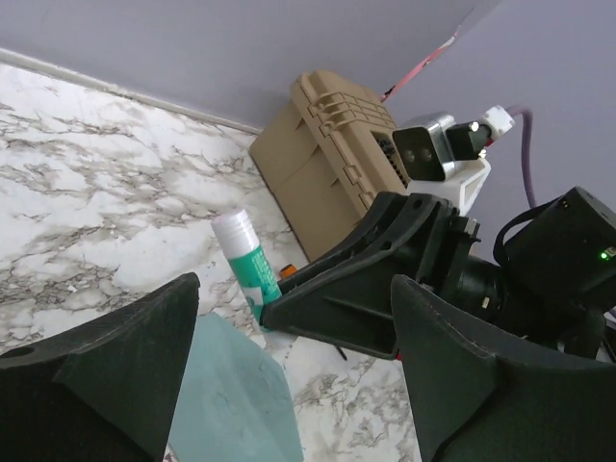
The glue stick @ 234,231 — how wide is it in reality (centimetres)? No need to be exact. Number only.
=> 2
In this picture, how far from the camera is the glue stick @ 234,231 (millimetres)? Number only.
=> 192
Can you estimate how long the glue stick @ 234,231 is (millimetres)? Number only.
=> 53
